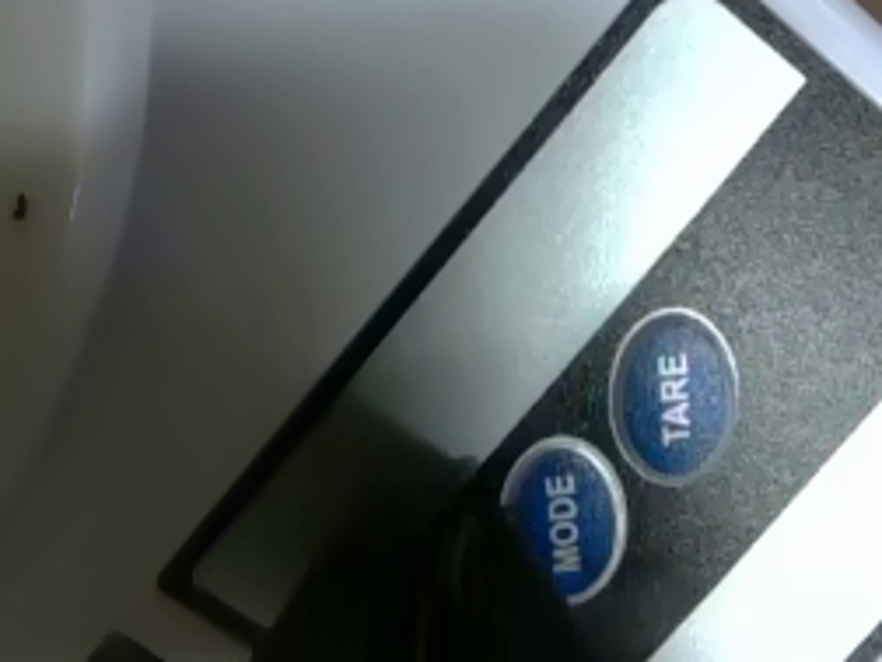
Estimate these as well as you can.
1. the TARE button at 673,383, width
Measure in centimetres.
~1.1 cm
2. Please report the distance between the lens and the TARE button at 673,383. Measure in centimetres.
~9.6 cm
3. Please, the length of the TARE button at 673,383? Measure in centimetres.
~1.5 cm
